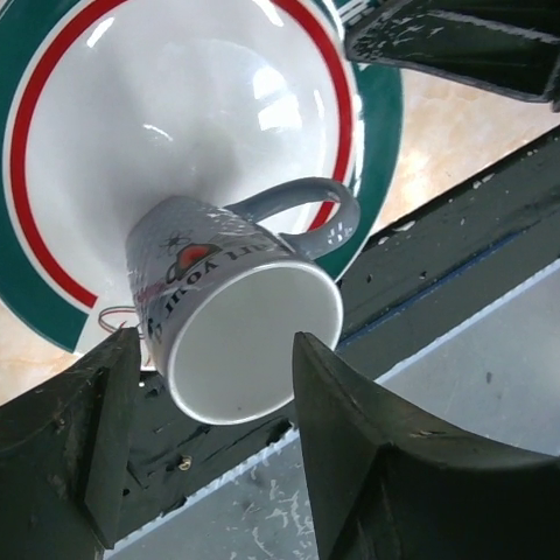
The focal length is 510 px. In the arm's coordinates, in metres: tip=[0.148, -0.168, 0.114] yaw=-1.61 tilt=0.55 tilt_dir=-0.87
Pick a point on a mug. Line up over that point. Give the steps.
Mug: at (233, 291)
Spot straight below the gripper: (198, 326)
Error right in the picture: about 0.012 m
Error up in the picture: about 0.009 m
Picture right, in the arm's axes = (cos(yaw), sin(yaw)) = (cos(-1.61), sin(-1.61)) = (-0.039, -0.999)
Picture up, in the arm's axes = (-sin(yaw), cos(yaw)) = (0.999, -0.039)
Move = error right * picture right + error up * picture up = 0.012 * (-0.039, -0.999) + 0.009 * (0.999, -0.039) = (0.009, -0.012) m
New position = tip + move = (0.148, -0.168) + (0.009, -0.012) = (0.157, -0.180) m
Distance to move = sqrt(0.009^2 + (-0.012)^2) = 0.015 m
Lined up before moving (within 0.02 m)? 0.015 < 0.02, so yes
